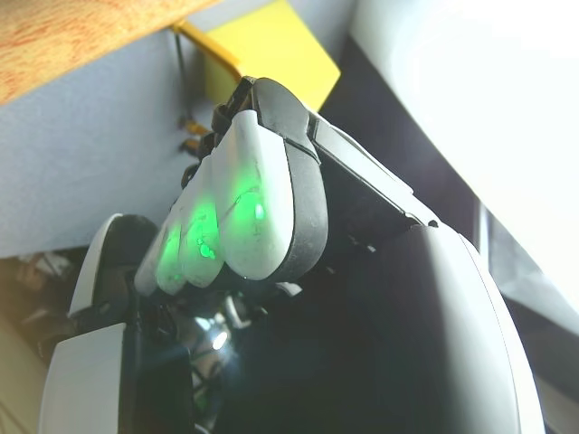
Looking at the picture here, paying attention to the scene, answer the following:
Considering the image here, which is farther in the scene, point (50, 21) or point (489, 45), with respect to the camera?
point (489, 45)

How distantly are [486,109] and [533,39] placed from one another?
0.386ft

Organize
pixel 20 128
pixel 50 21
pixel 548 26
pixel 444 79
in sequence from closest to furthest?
1. pixel 50 21
2. pixel 20 128
3. pixel 548 26
4. pixel 444 79

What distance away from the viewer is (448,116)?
1.733ft

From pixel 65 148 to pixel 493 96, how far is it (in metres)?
0.561

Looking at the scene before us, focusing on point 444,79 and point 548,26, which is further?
point 444,79

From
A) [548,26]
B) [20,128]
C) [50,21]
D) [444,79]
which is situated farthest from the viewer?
[444,79]

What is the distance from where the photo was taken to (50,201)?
1.192 ft

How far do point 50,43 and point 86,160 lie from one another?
29.7 centimetres

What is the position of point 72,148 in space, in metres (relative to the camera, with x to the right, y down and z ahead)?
(-0.248, -0.086, 0.308)

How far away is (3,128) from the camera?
227 mm

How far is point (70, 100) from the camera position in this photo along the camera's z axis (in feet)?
0.828

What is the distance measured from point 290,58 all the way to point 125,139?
0.731 feet

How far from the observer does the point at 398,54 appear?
52.9 centimetres

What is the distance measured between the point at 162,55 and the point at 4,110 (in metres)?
0.136

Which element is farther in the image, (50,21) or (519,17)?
(519,17)

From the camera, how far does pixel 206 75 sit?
35.9 centimetres

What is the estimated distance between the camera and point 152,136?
0.400 m

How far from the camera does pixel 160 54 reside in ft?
0.925

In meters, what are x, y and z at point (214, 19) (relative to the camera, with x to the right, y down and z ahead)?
(-0.091, -0.202, 0.283)

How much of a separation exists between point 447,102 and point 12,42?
1.834 feet

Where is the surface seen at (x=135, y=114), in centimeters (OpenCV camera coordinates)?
(-19.5, -13.0, 33.2)

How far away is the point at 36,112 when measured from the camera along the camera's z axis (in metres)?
0.237
